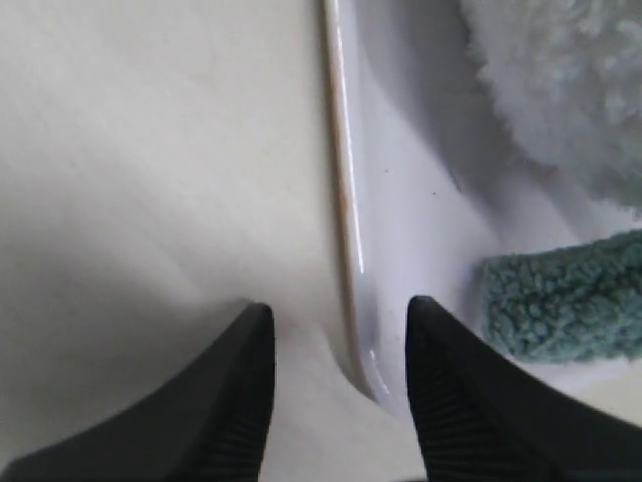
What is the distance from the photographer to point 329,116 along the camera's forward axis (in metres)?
0.136

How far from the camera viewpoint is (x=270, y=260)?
132mm

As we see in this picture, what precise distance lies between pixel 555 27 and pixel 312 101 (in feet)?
0.199

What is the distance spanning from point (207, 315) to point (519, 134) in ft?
0.313

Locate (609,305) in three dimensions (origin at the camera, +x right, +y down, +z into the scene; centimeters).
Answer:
(6.8, 2.0, 11.8)

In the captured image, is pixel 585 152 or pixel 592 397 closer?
pixel 585 152

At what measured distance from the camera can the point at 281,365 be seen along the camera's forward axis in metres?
0.135

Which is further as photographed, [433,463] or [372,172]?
[372,172]

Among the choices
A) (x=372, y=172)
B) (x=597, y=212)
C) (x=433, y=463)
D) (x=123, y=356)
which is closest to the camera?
(x=433, y=463)

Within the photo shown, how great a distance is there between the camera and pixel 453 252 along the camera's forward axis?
0.154 meters

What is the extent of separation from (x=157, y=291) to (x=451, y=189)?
91 millimetres

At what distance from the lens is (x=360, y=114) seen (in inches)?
5.41

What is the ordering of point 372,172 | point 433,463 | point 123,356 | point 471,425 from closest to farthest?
1. point 471,425
2. point 433,463
3. point 123,356
4. point 372,172

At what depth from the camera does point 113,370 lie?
0.117 metres

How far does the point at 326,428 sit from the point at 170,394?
0.076 metres

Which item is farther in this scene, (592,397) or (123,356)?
(592,397)

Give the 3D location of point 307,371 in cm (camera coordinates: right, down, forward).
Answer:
(-0.4, 4.2, 13.8)

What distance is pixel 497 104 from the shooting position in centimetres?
13.8

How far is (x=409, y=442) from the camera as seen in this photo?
152 millimetres

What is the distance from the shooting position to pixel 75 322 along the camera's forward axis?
0.114 metres

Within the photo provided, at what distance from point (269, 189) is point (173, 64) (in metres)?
0.038

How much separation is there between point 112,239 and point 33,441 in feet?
0.156

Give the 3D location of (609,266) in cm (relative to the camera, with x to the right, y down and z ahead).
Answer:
(6.9, 1.1, 11.9)
